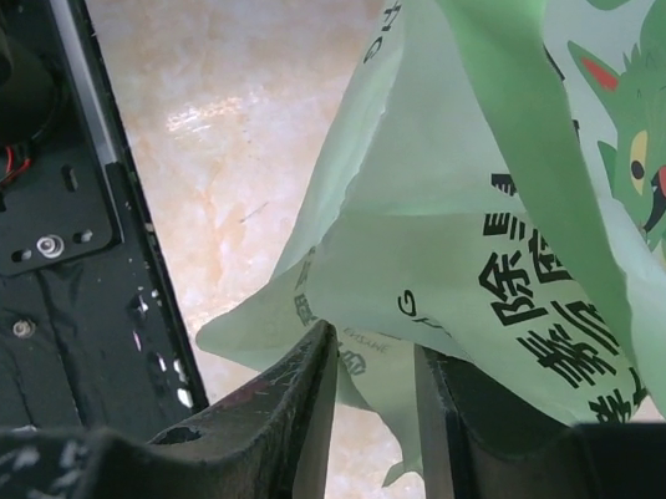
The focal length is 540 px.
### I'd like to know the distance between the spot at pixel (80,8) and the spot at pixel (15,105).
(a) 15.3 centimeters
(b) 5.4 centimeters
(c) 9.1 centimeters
(c)

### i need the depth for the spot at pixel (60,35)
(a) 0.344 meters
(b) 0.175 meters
(a)

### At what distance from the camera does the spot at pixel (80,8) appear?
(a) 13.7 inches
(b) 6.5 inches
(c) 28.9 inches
(a)

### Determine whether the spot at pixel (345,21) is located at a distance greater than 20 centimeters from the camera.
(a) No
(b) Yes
(b)

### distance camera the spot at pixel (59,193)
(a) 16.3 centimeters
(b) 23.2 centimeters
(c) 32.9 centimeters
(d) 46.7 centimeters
(c)

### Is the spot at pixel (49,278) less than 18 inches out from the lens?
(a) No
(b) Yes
(b)

